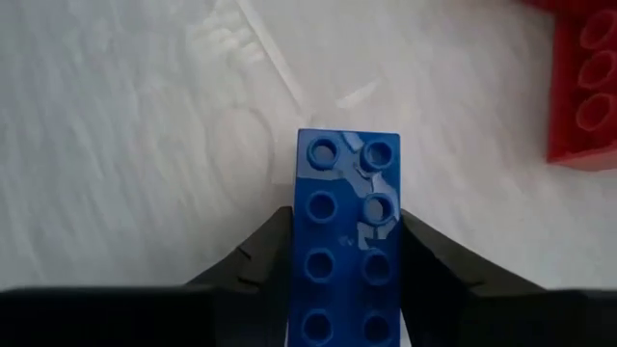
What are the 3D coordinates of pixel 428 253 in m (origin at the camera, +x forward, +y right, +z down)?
(0.073, 0.028, 0.019)

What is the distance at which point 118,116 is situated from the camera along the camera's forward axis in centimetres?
10.2

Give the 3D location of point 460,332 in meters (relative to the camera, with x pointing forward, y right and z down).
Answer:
(0.061, 0.030, 0.031)

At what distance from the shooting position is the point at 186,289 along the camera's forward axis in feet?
0.118

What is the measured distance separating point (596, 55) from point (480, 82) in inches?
1.59

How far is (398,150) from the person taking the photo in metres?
0.090

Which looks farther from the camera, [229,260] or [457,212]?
[457,212]

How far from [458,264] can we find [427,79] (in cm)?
7.1

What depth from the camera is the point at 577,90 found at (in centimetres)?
11.5

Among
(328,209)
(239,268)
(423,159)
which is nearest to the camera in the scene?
(239,268)

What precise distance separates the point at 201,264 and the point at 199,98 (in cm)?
5.4

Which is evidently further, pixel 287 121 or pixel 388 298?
pixel 287 121

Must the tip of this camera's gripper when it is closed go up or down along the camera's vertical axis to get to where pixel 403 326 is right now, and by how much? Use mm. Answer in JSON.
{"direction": "down", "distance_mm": 31}

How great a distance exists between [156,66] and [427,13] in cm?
9.9

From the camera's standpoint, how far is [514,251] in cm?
10.7

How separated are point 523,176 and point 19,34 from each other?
179mm

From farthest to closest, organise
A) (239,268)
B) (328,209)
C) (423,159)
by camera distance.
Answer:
(423,159) → (328,209) → (239,268)

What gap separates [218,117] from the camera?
105 millimetres

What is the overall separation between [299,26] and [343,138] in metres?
0.049

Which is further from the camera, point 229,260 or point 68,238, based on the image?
point 68,238

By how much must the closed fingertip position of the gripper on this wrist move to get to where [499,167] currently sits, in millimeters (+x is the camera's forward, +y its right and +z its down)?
(1, 58, -20)

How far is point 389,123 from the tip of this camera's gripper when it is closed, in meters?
0.040

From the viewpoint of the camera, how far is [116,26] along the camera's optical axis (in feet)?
0.348

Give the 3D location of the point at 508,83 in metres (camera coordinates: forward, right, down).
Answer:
(0.115, 0.074, -0.033)

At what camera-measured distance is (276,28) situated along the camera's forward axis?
0.110 metres

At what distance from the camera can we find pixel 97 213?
0.098 meters

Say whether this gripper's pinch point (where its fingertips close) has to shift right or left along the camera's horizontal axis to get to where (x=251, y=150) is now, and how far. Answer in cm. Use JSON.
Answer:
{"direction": "left", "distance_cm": 2.9}
